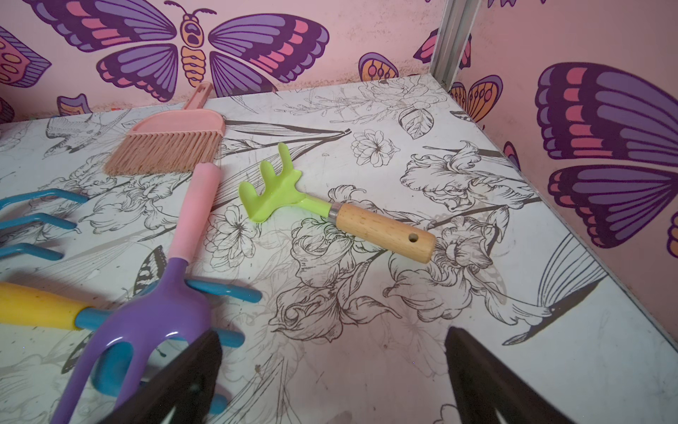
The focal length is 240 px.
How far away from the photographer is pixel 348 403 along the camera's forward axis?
0.467ft

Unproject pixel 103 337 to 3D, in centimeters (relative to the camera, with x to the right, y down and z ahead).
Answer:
(-14.6, 7.7, 15.1)

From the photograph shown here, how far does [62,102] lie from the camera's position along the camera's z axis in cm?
37.0

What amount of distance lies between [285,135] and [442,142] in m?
0.193

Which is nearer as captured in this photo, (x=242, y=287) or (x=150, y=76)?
(x=242, y=287)

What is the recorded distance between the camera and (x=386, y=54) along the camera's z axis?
390 mm

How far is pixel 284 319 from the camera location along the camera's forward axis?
0.565 feet

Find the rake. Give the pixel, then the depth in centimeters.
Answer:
[329,209], 21.3 centimeters

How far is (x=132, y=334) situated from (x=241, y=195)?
0.114 meters

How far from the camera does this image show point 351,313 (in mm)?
173

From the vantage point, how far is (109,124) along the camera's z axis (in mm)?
332

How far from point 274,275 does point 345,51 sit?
1.133 ft

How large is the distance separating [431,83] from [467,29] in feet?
0.278

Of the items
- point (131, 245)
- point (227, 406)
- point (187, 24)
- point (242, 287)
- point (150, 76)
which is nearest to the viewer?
point (227, 406)

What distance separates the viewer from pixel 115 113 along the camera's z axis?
34.9cm

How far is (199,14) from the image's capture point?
32.5 cm

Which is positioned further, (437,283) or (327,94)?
(327,94)

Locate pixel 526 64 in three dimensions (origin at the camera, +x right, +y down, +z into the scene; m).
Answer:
(0.228, -0.158, 0.281)
